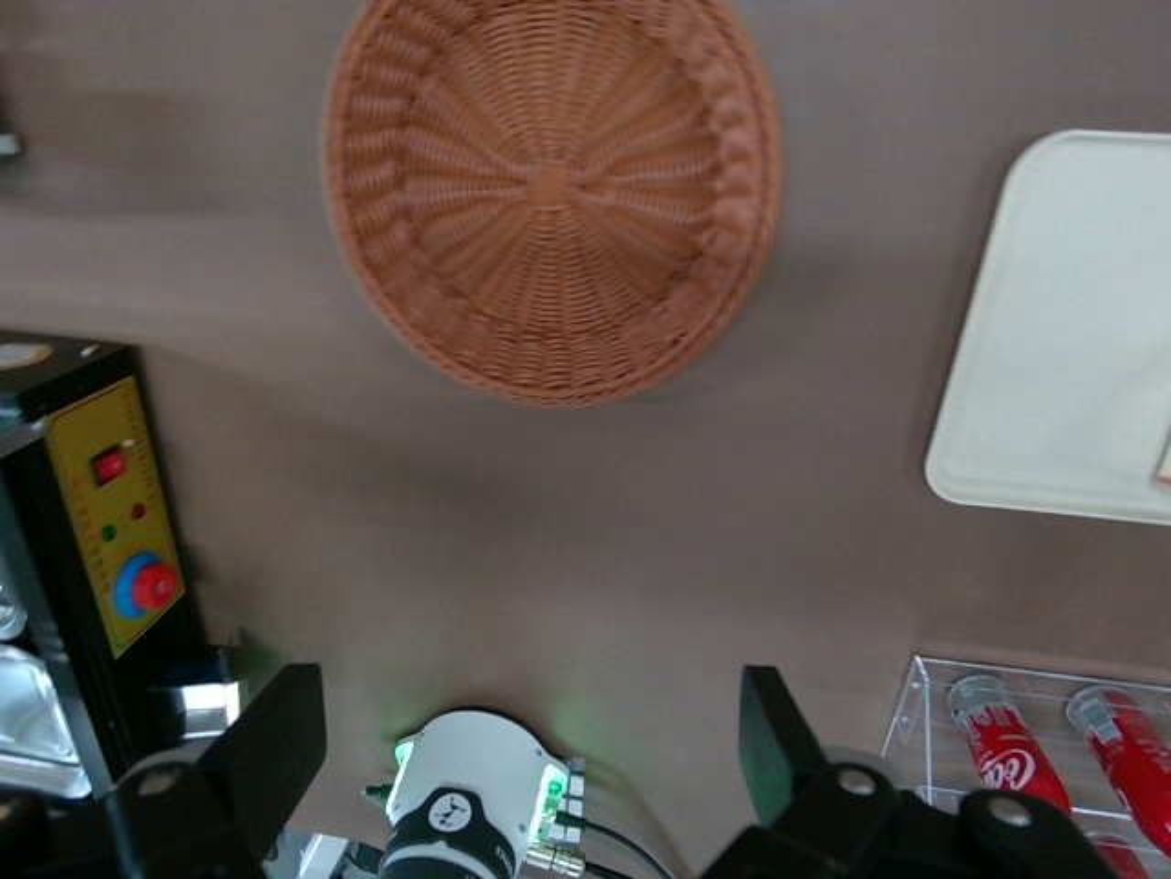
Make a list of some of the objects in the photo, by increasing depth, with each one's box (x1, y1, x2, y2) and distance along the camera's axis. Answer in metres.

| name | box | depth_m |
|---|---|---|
| round wicker basket | [324, 0, 781, 405] | 0.493 |
| white plastic tray | [926, 132, 1171, 524] | 0.508 |
| red soda can | [948, 676, 1072, 813] | 0.546 |
| red soda can | [1067, 685, 1171, 855] | 0.556 |
| clear plastic container | [882, 656, 1171, 879] | 0.662 |

